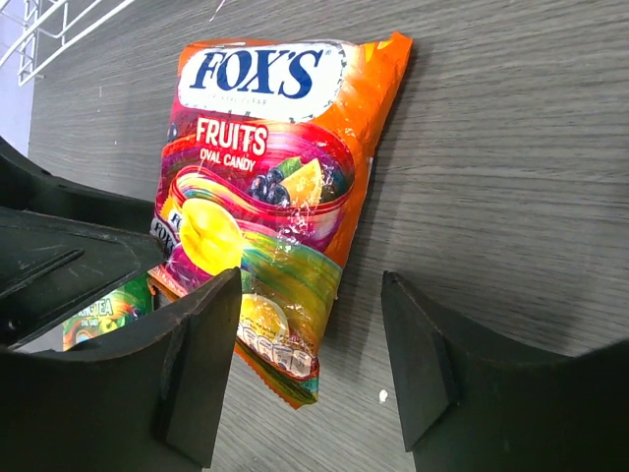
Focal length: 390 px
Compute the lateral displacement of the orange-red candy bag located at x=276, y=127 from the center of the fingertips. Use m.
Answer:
0.012 to the left
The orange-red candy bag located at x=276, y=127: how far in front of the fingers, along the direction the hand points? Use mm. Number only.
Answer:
44
